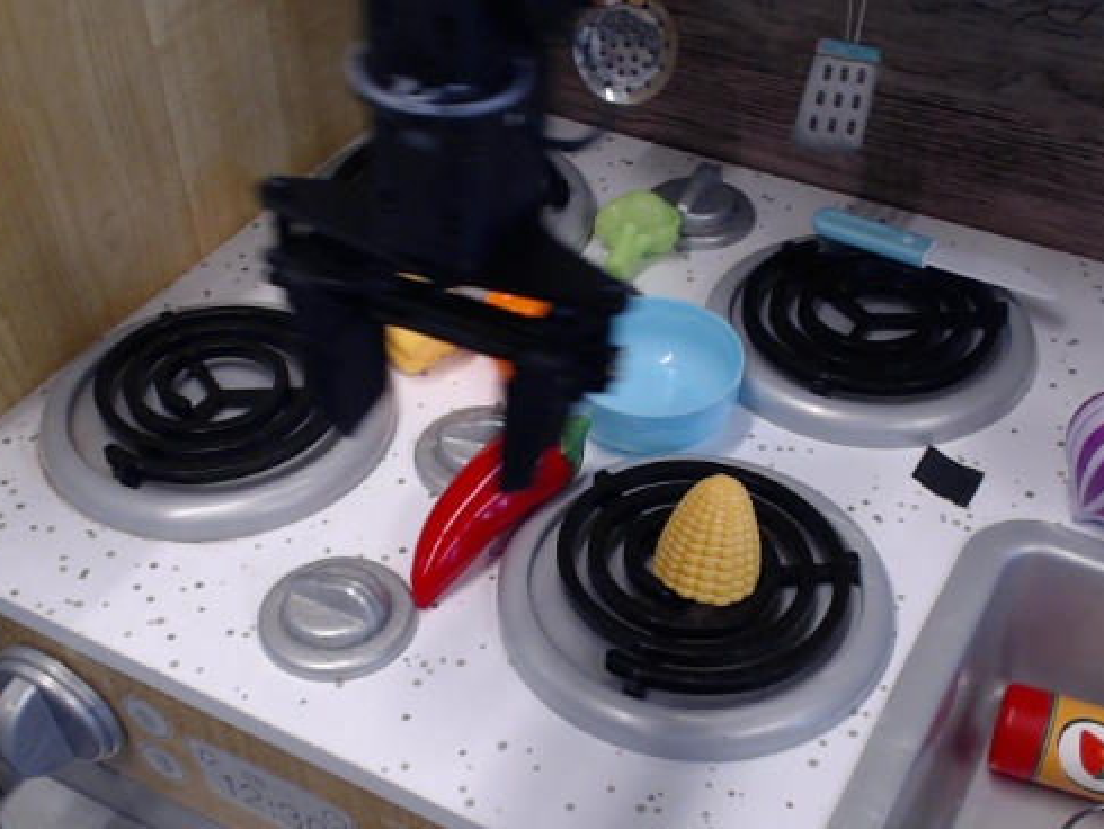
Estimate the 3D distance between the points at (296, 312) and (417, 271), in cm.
4.3
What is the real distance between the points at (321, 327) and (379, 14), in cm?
8.9
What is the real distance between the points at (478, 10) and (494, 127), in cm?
3.1
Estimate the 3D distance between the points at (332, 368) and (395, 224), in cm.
5.3
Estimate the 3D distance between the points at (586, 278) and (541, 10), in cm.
6.4
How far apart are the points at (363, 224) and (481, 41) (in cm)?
6.7
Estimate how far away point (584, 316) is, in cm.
34.5
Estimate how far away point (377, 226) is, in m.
0.337
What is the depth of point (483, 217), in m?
0.329
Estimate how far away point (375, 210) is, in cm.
33.4
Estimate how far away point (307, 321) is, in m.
0.363
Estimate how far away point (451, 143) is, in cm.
31.3
